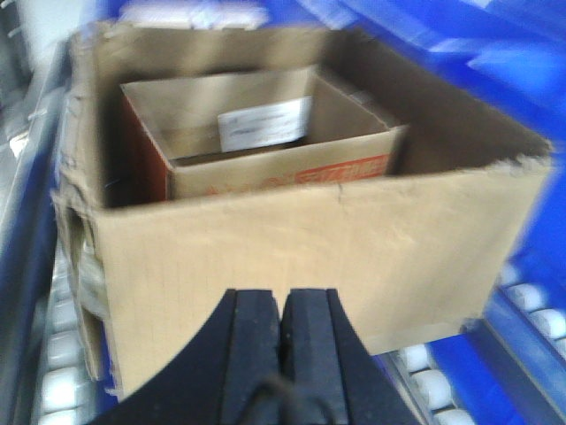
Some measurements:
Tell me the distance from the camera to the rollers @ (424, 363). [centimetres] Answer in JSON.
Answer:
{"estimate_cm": 37.3}
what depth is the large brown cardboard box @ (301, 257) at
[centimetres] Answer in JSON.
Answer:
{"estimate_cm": 26.0}
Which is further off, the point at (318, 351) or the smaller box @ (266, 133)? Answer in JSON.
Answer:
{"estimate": "smaller box @ (266, 133)"}
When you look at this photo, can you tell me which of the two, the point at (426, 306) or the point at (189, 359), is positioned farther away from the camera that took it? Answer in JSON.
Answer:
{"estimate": "point at (426, 306)"}
